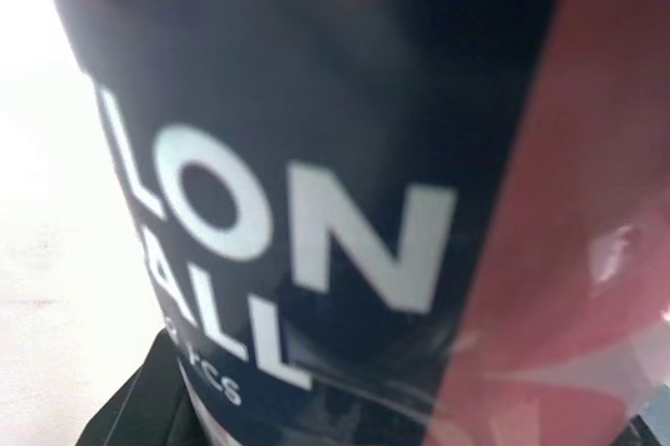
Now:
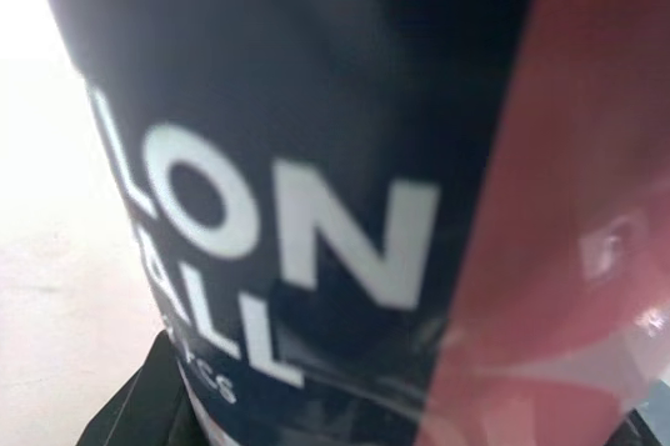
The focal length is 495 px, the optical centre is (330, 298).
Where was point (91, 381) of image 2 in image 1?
[85, 393]
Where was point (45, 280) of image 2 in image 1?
[36, 292]
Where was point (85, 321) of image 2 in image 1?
[77, 333]
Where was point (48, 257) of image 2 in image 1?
[38, 269]
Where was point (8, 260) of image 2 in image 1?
out of view
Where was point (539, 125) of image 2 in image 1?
moved
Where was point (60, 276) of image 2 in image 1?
[51, 288]
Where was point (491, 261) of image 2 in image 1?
moved
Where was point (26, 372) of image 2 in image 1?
[20, 387]
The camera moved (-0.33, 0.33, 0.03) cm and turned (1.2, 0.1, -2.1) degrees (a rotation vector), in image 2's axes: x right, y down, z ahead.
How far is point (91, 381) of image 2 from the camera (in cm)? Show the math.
In image 1: (85, 393)
Lens distortion: small
Without the rotation = (85, 393) rotated by (-1.2, -0.1, 2.1) degrees = (79, 395)
Disparity in y = 395 - 381 = 14 px
Pixels from centre = 395 - 298 = 97 px
Depth = (focal length * move down - pixels from centre * move ahead) / disparity = (495 * 0.33 - 97 * 0.03) / 14 = (163.35 - 2.91) / 14 = 160.44 / 14 = 11.5 cm
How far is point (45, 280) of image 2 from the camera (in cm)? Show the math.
In image 1: (36, 292)
Lens distortion: small
Without the rotation = (36, 292) rotated by (-1.2, -0.1, 2.1) degrees = (35, 292)
Disparity in y = 292 - 280 = 12 px
Pixels from centre = 292 - 298 = -6 px
Depth = (focal length * move down - pixels from centre * move ahead) / disparity = (495 * 0.33 - (-6) * 0.03) / 12 = (163.35 - (-0.18)) / 12 = 163.53 / 12 = 13.6 cm
